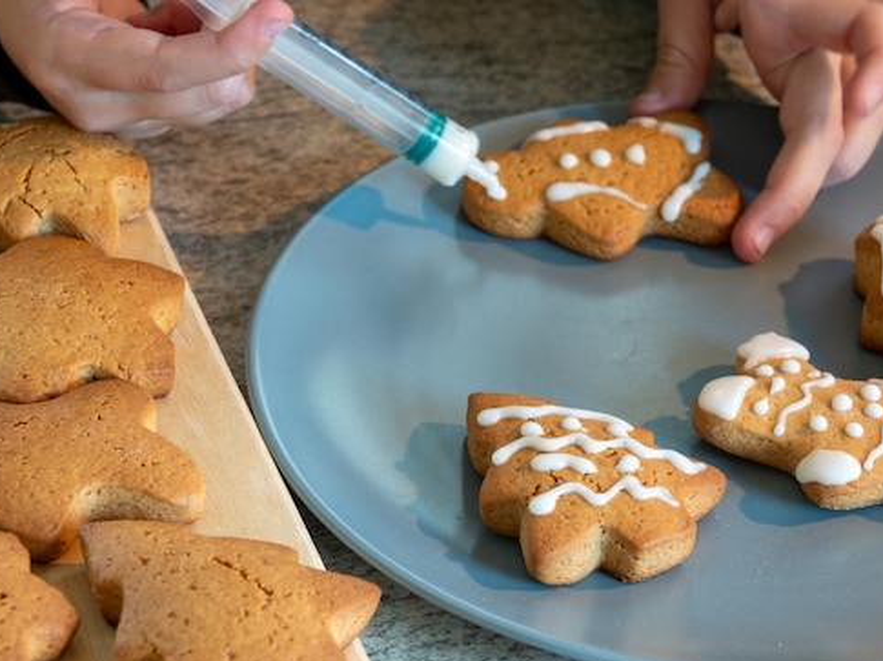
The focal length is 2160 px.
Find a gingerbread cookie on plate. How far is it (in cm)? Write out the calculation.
Location: (608, 184)
Edge pixels: (463, 192), (729, 181)
Span in pixels = sqrt((729 - 463)^2 + (192 - 181)^2) = 266 px
Physical span: about 8.7 cm
Distance = focal length * physical span / span in pixels = 2160 * 8.7 / 266 = 70.6 cm
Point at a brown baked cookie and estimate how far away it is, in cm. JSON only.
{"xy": [223, 623], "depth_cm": 52.5}
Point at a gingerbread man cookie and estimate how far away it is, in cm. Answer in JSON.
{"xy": [834, 432], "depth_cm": 61.2}
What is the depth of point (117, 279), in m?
0.625
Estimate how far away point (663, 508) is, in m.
0.580
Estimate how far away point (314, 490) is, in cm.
59.6
